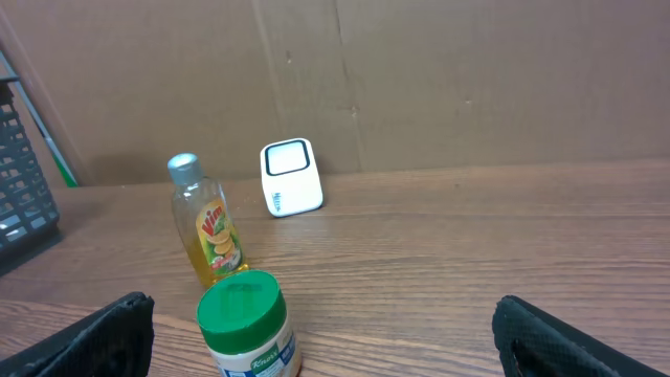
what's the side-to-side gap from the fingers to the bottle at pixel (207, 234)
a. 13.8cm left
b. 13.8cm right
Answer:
a
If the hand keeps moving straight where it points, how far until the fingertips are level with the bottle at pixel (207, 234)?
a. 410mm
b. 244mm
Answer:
b
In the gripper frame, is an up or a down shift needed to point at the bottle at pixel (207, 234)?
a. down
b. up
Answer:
a
